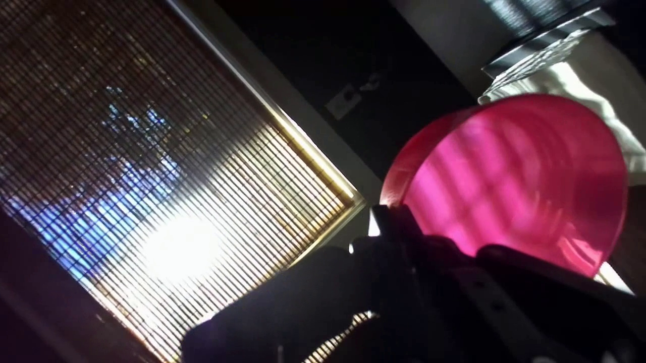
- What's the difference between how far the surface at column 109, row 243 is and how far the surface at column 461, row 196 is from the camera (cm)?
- 101.5 centimetres
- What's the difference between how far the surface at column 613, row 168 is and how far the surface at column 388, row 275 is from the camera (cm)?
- 7.2 centimetres
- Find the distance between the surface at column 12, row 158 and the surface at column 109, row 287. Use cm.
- 51.9 centimetres
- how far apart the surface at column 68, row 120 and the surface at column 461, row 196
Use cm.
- 138.1 centimetres
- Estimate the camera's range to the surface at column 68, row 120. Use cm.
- 121.6 centimetres
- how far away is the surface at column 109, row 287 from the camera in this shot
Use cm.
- 121.9 centimetres
